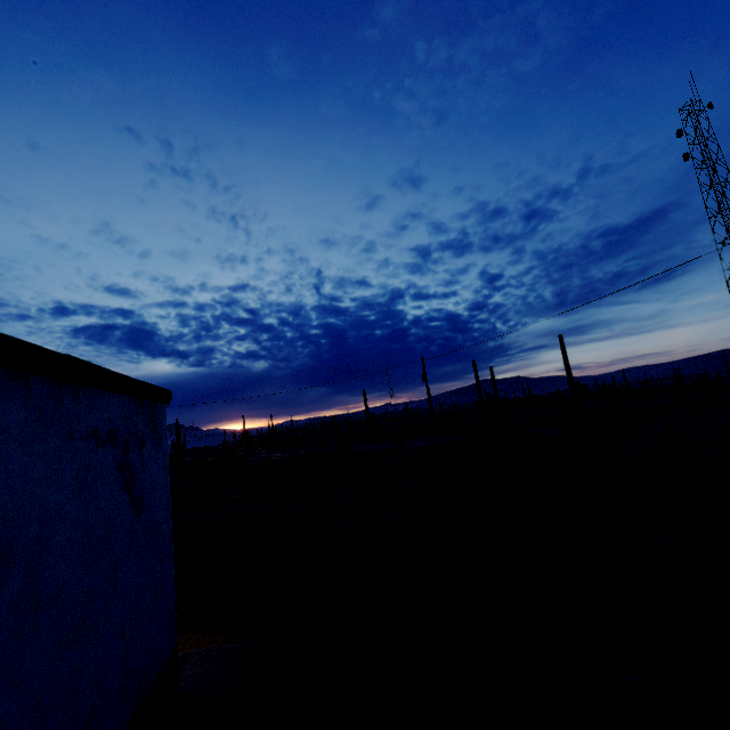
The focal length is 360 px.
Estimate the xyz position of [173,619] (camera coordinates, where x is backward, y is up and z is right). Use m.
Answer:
(-6.07, -4.24, -3.18)

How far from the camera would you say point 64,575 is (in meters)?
3.58

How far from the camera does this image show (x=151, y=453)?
591 centimetres

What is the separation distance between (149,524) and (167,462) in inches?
47.4

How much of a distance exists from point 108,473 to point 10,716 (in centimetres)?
228

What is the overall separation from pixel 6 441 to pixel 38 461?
0.42 m

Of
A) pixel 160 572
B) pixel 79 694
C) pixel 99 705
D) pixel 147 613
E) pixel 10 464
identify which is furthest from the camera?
pixel 160 572

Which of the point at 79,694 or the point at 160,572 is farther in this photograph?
the point at 160,572

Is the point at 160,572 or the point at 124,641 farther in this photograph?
the point at 160,572

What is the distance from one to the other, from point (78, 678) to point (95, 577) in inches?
34.5

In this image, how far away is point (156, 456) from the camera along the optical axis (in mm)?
6113

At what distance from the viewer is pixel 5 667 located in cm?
281

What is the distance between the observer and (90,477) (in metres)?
4.19

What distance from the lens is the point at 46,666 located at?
3.22m

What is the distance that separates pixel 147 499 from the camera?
18.4ft

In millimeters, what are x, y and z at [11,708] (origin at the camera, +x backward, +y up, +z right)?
(-2834, -2670, -2741)

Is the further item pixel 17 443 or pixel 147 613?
pixel 147 613

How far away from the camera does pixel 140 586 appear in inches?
200

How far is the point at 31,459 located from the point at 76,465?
0.70 meters

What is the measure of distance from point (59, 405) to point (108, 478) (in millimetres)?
1268

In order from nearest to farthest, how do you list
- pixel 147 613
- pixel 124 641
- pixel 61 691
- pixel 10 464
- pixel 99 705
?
pixel 10 464
pixel 61 691
pixel 99 705
pixel 124 641
pixel 147 613

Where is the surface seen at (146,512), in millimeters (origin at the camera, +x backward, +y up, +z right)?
(-5508, -2229, -3296)

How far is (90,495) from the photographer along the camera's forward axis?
13.6ft
